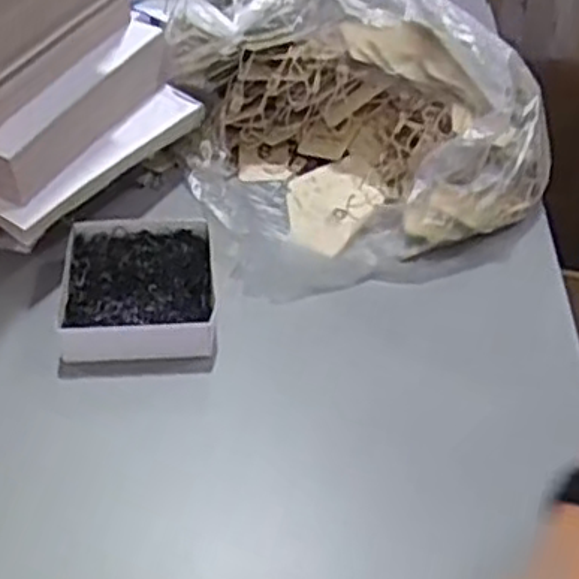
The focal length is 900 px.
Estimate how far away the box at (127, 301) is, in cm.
59.2
